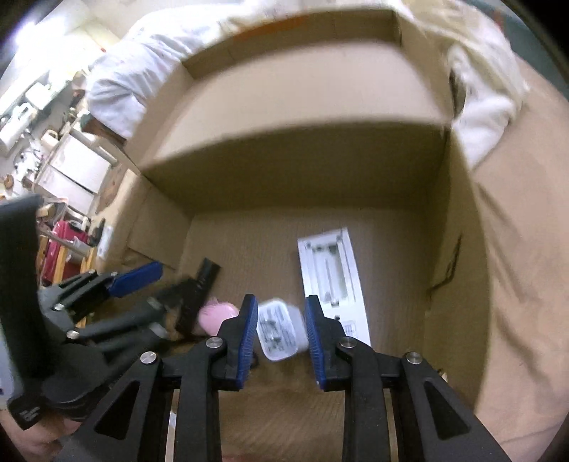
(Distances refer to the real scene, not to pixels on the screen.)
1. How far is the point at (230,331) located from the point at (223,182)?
151mm
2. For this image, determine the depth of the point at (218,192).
215mm
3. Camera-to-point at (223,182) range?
198mm
